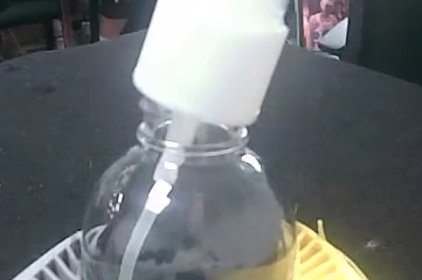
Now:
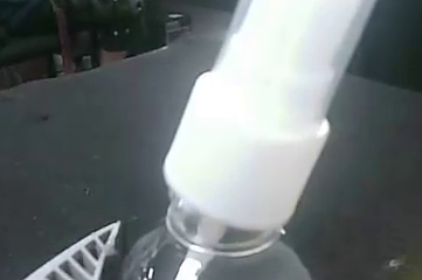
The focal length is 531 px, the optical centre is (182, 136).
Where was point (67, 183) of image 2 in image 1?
[71, 154]
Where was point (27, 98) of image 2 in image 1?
[33, 69]
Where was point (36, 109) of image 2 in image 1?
[42, 80]
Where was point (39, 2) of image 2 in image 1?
out of view
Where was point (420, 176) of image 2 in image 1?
[403, 164]
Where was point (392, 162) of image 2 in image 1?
[378, 150]
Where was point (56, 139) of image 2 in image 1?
[61, 111]
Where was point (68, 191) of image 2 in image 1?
[72, 162]
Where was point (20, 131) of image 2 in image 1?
[26, 101]
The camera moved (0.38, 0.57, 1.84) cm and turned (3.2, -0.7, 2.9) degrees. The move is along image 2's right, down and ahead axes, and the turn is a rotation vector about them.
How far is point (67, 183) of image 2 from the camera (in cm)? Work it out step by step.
In image 1: (71, 154)
Lens distortion: small
Without the rotation = (71, 154) rotated by (-3.2, 0.7, -2.9) degrees = (79, 189)
Shift in x = 79 - 67 = 12 px
Pixels from centre = 79 - 182 = -103 px
Depth = (focal length * move right - pixels from centre * move ahead) / shift = (531 * 0.38 - (-103) * 1.84) / 12 = (201.78 - (-189.52)) / 12 = 391.3 / 12 = 32.6 cm
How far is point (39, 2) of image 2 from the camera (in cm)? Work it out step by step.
In image 1: out of view, so can't triangulate
Estimated depth: about 193.0 cm
